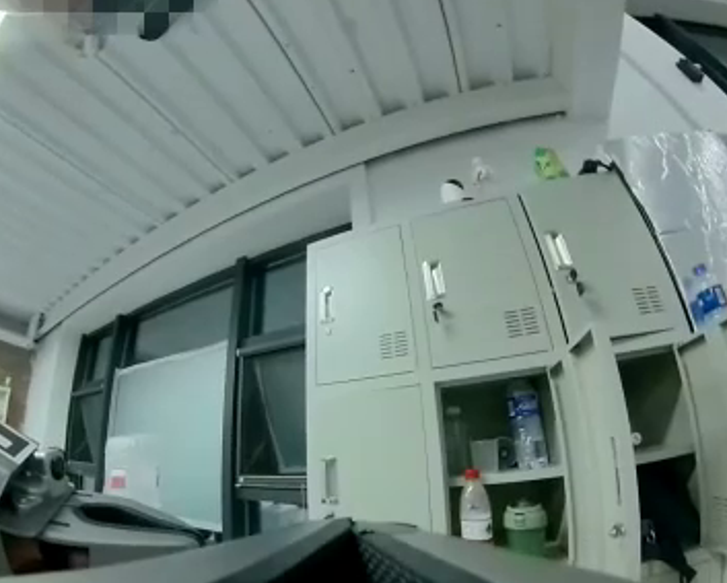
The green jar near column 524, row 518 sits 0.458m from the camera.
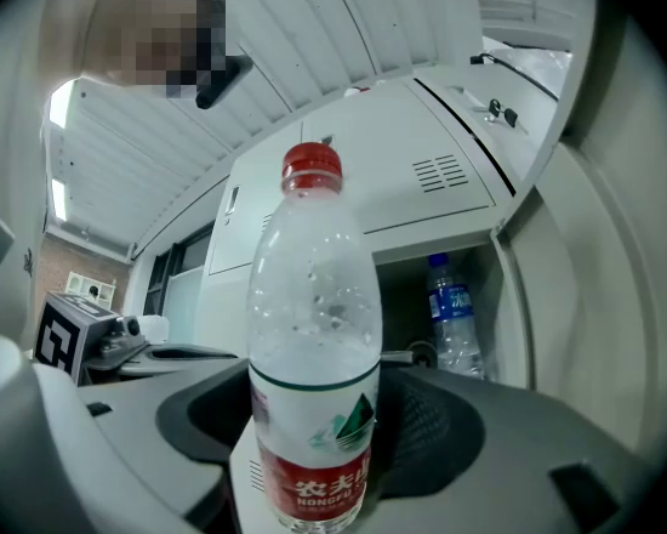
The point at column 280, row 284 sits 0.060m from the camera.
